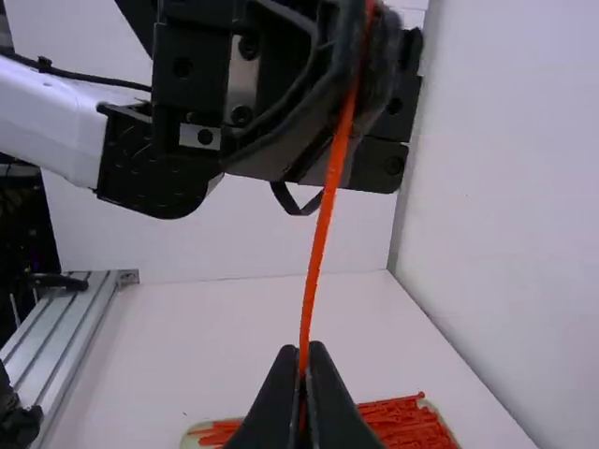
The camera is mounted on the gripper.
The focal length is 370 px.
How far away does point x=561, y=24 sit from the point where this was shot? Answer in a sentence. Point x=561, y=24 is at a depth of 506 mm.
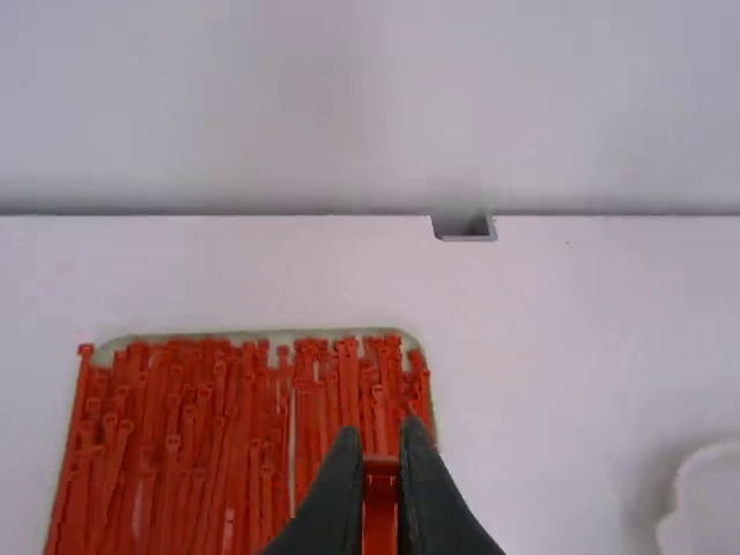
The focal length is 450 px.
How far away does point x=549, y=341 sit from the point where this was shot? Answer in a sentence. Point x=549, y=341 is at a depth of 415 mm.
